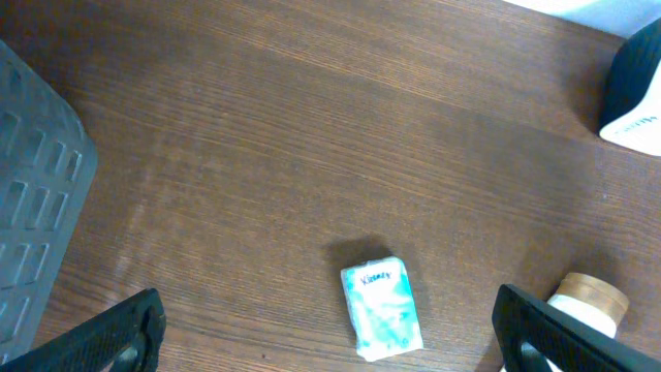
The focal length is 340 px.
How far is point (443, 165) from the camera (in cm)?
33.8
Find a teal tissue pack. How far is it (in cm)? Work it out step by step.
Pixel: (375, 280)
Edge pixels: (350, 315), (413, 302)
Apparent size = sqrt((413 - 350)^2 + (315 - 302)^2) = 64 px
Actual size ≈ 5.3 cm
Depth = focal length * actual size / apparent size = 340 * 5.3 / 64 = 28.2 cm
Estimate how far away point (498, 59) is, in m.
0.37
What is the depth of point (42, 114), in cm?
20.7
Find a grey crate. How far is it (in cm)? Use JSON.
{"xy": [46, 146], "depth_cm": 21.2}
